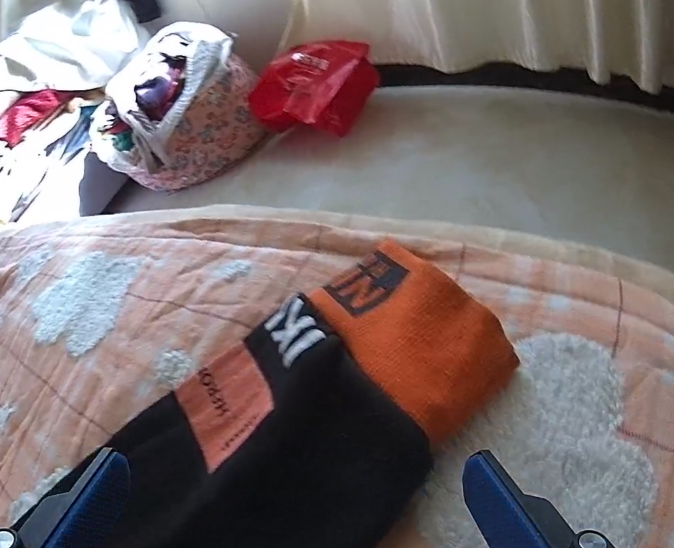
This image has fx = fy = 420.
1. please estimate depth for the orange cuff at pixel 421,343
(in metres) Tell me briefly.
0.13 m, roughly.
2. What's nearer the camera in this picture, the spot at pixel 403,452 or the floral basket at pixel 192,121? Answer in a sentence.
I'd say the spot at pixel 403,452.
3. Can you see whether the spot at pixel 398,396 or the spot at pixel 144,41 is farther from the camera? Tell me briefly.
The spot at pixel 144,41.
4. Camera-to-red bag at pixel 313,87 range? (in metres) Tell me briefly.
Estimated at 1.12 m.
